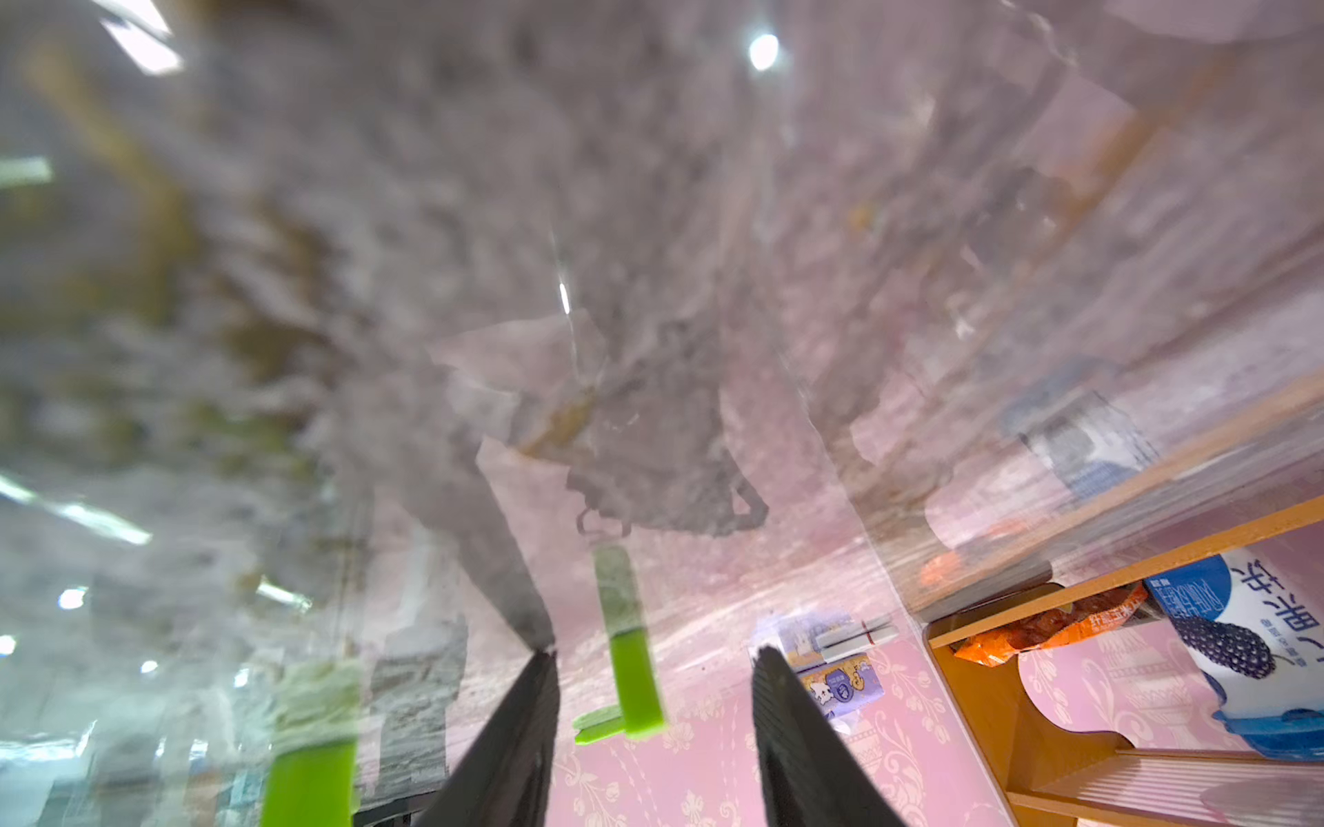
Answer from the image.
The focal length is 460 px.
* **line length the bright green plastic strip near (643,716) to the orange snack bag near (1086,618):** 511 mm
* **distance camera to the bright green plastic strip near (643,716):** 92 mm
